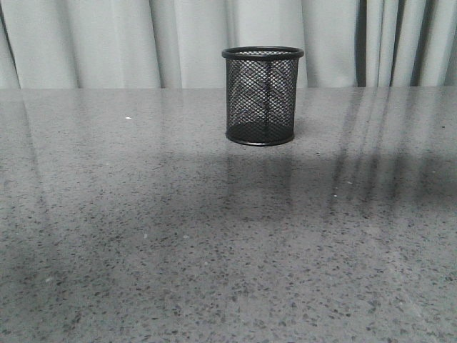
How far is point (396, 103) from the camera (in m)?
0.707
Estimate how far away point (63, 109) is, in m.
0.688
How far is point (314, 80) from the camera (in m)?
0.717
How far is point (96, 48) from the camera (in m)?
0.686
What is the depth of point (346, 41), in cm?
67.0
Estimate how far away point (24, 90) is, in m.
0.670
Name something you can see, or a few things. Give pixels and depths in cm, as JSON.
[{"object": "pale grey curtain", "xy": [44, 43], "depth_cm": 63.7}, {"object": "black mesh pen bucket", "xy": [265, 117], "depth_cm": 37.1}]
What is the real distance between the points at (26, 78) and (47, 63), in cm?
5.4
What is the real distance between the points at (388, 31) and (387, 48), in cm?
2.9
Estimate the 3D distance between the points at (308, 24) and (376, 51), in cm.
14.0
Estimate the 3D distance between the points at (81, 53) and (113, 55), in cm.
6.4
